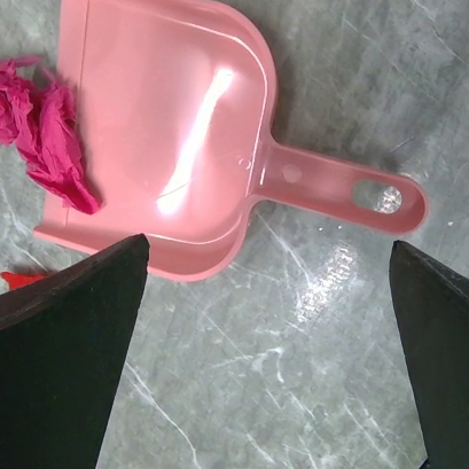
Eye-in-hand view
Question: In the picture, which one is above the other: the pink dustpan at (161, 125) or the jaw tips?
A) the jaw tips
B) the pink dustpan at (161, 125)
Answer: B

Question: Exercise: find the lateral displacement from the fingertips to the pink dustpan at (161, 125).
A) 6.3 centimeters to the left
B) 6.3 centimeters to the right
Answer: A

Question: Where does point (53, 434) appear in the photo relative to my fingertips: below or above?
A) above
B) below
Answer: B

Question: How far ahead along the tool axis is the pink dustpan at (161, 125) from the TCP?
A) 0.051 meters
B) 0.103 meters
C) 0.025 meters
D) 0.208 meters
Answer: B

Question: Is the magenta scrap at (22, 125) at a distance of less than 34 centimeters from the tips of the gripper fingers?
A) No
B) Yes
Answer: B

